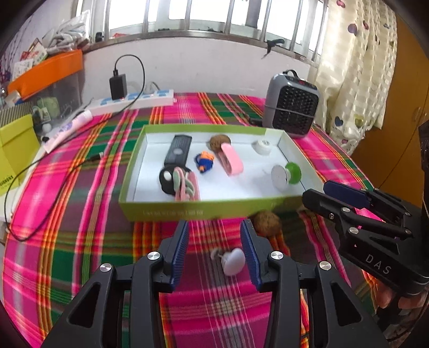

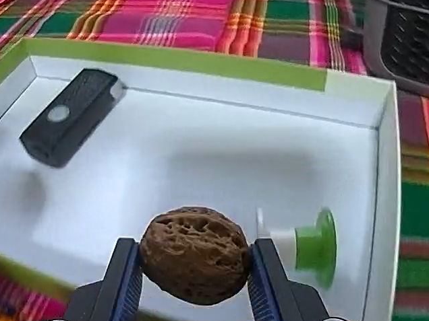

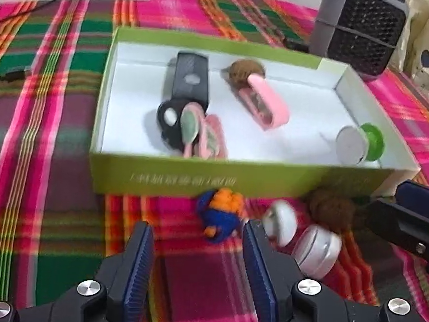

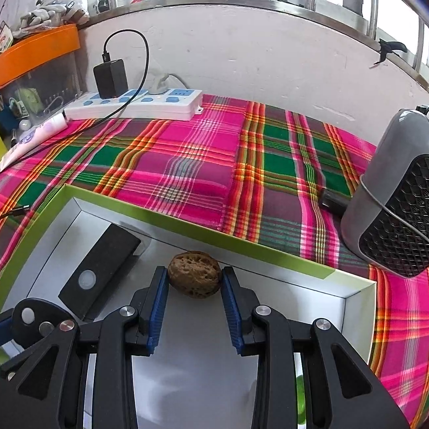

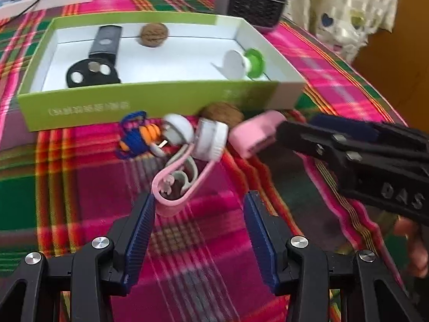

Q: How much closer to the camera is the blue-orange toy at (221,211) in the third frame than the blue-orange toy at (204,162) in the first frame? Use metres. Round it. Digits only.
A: 0.05
